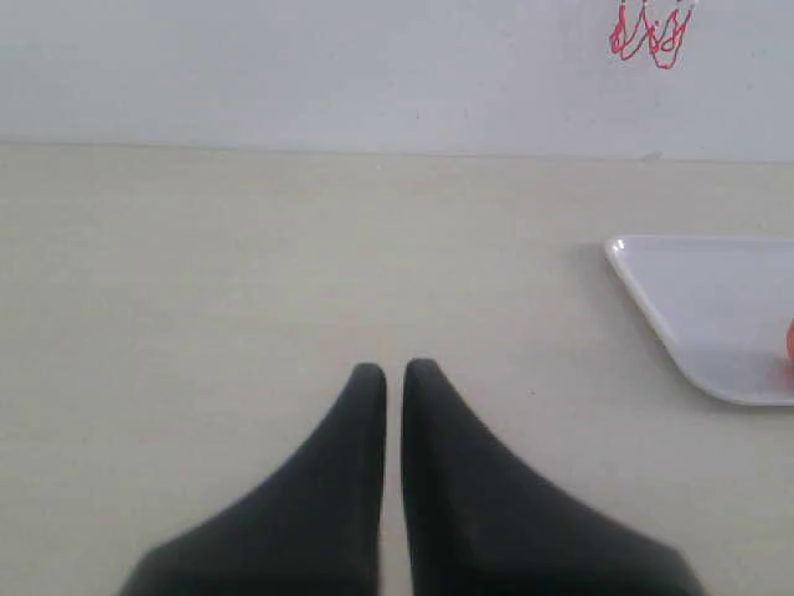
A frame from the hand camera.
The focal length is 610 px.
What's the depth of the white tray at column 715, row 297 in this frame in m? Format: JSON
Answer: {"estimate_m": 0.474}
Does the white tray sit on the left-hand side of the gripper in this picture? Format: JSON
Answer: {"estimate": false}
